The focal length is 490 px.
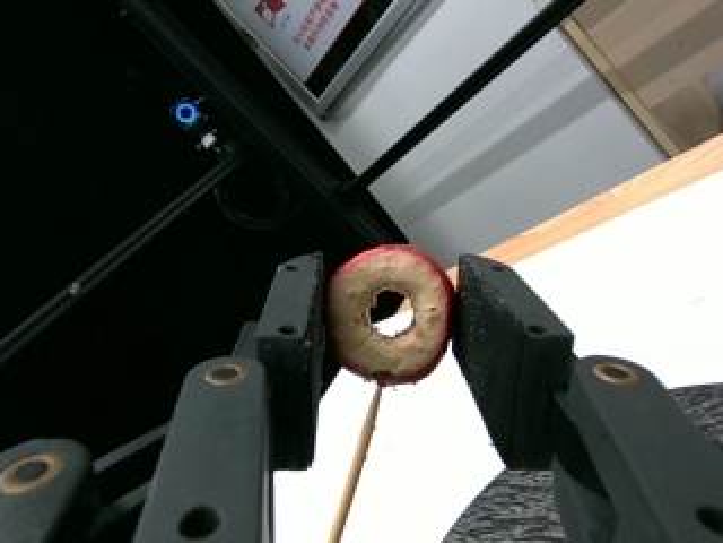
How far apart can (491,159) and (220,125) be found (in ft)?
2.77

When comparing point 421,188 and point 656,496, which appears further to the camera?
point 421,188

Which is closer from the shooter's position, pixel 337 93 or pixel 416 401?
pixel 416 401

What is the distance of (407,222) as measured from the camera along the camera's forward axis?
71.05 inches

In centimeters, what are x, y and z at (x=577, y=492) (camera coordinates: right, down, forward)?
(3.0, 3.1, 6.8)

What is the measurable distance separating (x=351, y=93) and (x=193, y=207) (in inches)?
25.19

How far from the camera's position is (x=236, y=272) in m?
1.39

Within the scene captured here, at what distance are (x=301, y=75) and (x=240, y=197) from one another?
0.47m

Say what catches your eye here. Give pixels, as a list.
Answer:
- skewer [360,460]

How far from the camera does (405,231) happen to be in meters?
1.82

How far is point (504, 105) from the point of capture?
4.789 feet

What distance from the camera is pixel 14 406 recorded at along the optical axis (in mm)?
967

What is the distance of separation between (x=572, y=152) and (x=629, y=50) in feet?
0.95

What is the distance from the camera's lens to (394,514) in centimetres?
30.4

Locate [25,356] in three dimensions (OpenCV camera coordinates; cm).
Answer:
(-69.8, 17.6, 99.6)

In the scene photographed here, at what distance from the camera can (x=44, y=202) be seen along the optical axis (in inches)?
44.19

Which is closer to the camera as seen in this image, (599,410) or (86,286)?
(599,410)

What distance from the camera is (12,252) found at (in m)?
1.05
